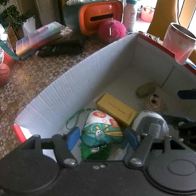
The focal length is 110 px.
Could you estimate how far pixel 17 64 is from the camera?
337mm

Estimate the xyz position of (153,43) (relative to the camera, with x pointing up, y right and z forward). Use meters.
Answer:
(0.114, 0.113, 0.190)

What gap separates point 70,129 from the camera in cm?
21.2

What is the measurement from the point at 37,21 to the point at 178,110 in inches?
70.02

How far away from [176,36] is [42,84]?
1.203ft

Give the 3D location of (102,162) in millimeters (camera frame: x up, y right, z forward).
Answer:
(-38, 3, 58)

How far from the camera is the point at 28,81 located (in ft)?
0.945

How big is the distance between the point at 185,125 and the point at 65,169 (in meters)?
0.134

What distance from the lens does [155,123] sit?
0.455 ft

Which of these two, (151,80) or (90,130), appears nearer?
(90,130)

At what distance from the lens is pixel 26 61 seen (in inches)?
13.43

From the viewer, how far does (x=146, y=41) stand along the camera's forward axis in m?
0.199

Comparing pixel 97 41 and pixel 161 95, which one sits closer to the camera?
pixel 161 95

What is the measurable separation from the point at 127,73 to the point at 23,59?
1.226 ft

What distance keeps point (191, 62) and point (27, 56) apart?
0.647 metres

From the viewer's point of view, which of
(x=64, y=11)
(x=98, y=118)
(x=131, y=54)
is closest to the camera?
(x=98, y=118)

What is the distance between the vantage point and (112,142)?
17.1cm

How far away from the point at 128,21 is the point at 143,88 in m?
0.289

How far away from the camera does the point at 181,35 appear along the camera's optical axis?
0.182m

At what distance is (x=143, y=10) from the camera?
1560mm

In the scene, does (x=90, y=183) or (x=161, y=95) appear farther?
(x=161, y=95)

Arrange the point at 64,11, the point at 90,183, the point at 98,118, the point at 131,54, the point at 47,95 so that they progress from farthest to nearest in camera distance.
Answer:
the point at 64,11 > the point at 131,54 > the point at 98,118 > the point at 47,95 > the point at 90,183

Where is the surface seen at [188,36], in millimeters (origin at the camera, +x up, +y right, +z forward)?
(155, 216, 174)
